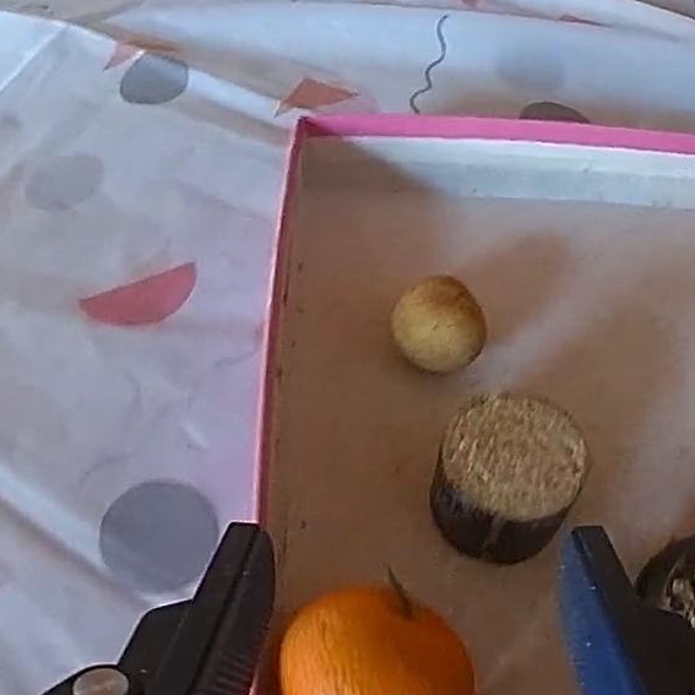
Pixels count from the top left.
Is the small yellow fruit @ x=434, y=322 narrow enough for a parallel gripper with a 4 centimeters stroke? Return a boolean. True
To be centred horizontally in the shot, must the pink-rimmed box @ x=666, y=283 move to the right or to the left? Left.
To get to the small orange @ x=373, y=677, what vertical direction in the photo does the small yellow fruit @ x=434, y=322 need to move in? Down.
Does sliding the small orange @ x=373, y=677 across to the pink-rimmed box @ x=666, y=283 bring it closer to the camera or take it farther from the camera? Farther.
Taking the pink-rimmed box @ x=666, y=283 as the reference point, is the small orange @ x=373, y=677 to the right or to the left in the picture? Left.
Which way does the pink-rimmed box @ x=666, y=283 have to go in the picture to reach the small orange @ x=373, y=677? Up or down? Down.
